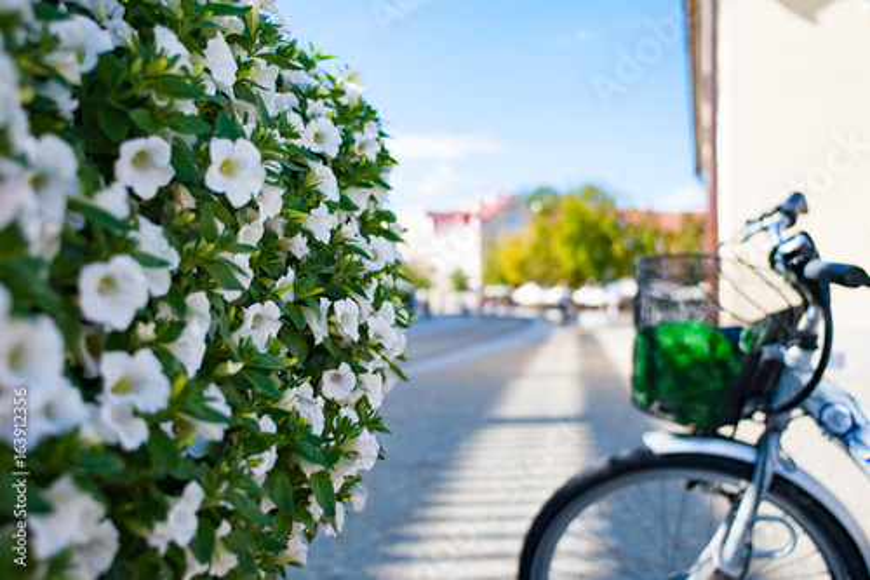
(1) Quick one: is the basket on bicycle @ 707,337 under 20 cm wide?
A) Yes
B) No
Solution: B) No
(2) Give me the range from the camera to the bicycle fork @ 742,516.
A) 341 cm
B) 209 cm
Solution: B) 209 cm
